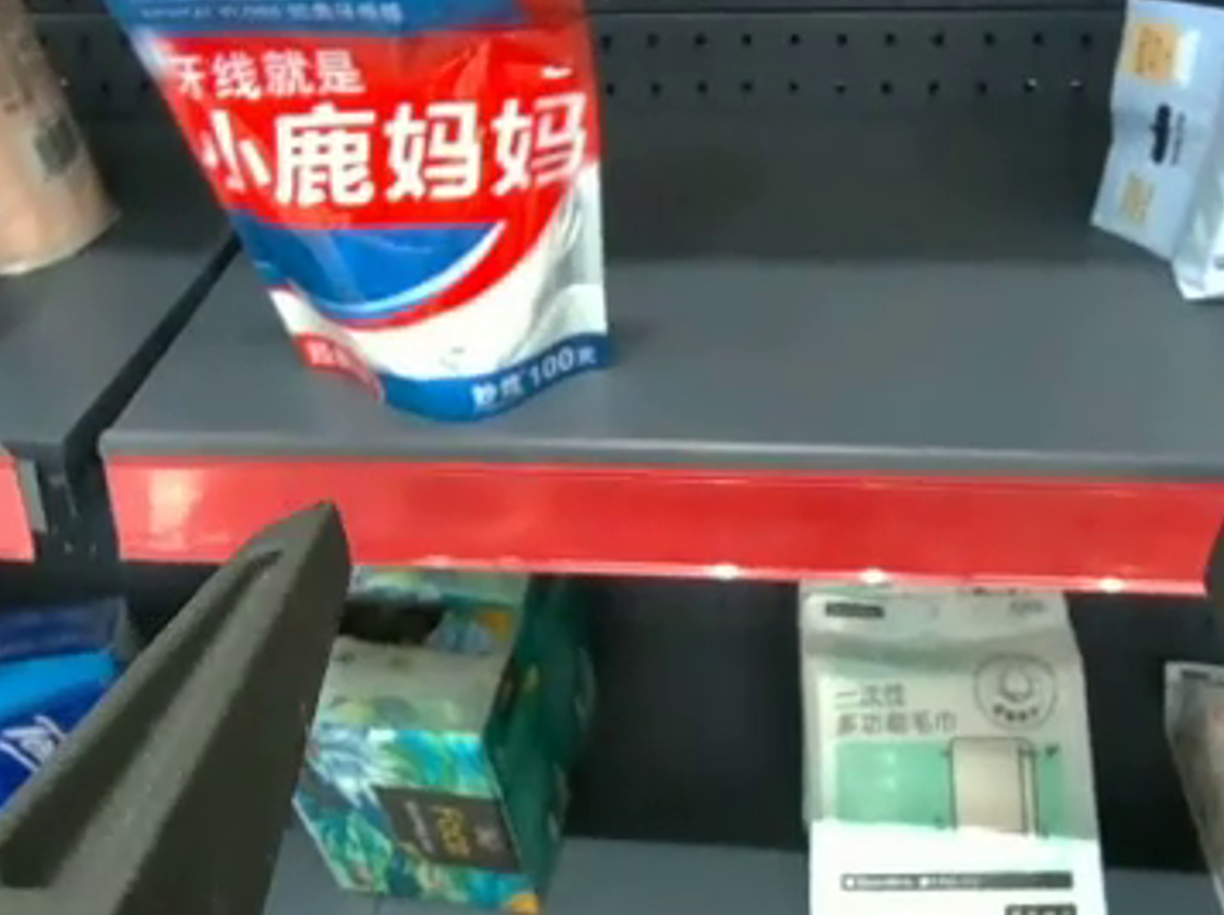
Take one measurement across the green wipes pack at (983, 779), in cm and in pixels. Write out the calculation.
True size ≈ 17.3 cm
Opposite edges: (806, 786), (1090, 776)
Size in the image = sqrt((1090 - 806)^2 + (786 - 776)^2) = 284 px
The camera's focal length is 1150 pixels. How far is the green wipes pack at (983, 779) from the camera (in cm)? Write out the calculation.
Distance = focal length * true size / size in the image = 1150 * 17.3 / 284 = 70.1 cm
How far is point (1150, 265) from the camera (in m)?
0.490
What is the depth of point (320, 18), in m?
0.353
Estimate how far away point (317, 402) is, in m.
0.455
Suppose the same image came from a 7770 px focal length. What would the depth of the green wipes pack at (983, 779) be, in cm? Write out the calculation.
Distance = focal length * true size / size in the image = 7770 * 17.3 / 284 = 473.3 cm
